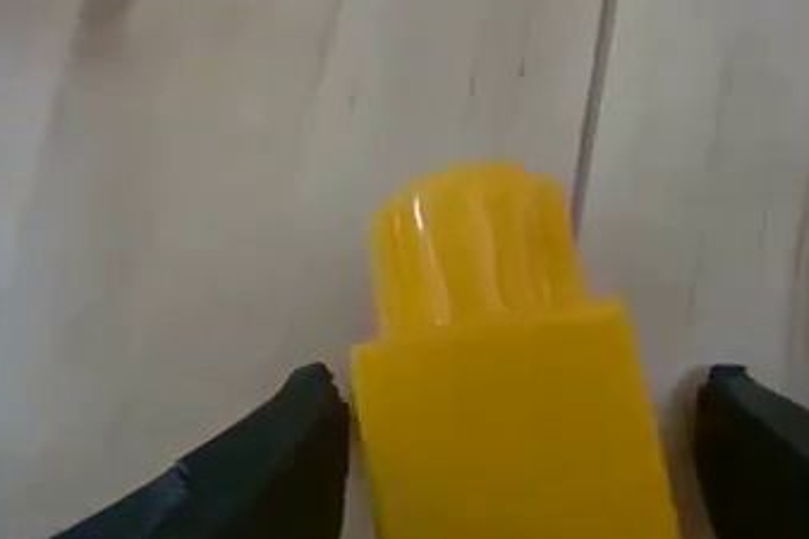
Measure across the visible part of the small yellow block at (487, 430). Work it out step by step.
Physical span ~ 3.0 cm
Edges: (359, 453), (649, 402)
Span in pixels = sqrt((649 - 359)**2 + (453 - 402)**2) = 294 px
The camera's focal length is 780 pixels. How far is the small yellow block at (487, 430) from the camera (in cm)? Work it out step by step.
Distance from the camera = focal length * physical span / span in pixels = 780 * 3.0 / 294 = 8.0 cm
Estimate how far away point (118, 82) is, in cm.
12.5
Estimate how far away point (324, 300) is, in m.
0.12
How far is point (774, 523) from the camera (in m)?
0.08
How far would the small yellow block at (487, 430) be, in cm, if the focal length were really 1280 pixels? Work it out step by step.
Distance from the camera = focal length * physical span / span in pixels = 1280 * 3.0 / 294 = 13.1 cm
